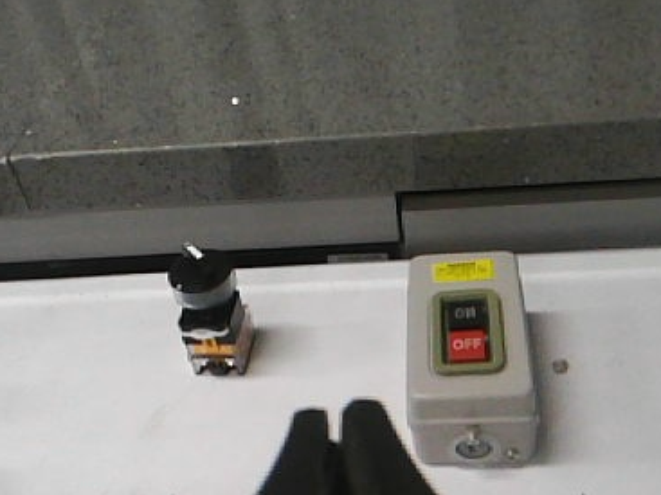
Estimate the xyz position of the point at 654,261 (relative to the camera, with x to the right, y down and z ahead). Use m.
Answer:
(0.191, 0.008, 0.524)

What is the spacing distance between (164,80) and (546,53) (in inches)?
9.55

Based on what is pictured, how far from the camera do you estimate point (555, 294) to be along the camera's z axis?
20.18 inches

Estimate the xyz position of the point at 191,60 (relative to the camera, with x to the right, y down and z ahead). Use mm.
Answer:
(-93, -126, 593)

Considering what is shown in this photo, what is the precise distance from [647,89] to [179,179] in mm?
269

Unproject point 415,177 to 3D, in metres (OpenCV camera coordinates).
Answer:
(0.048, -0.040, 0.504)

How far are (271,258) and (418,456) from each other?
186 millimetres

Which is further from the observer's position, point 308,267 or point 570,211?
point 308,267

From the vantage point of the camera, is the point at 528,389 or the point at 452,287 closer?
the point at 528,389

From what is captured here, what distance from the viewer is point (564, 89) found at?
1.647 ft

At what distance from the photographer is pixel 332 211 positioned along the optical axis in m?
0.540

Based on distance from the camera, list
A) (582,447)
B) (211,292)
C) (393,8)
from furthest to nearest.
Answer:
(393,8) > (211,292) > (582,447)

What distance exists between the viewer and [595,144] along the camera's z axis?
0.481m

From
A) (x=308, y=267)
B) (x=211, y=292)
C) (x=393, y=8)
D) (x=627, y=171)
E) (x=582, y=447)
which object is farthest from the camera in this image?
(x=393, y=8)

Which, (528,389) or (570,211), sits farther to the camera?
(570,211)

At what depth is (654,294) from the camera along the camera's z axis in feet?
1.648

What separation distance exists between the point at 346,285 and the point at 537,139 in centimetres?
14.5

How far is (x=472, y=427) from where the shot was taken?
15.97 inches

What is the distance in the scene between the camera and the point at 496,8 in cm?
59.8

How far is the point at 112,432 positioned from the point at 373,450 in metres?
0.404

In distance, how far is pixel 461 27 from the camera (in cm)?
58.1

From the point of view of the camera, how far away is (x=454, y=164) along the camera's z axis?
0.497 m

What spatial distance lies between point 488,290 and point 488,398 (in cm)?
6.6
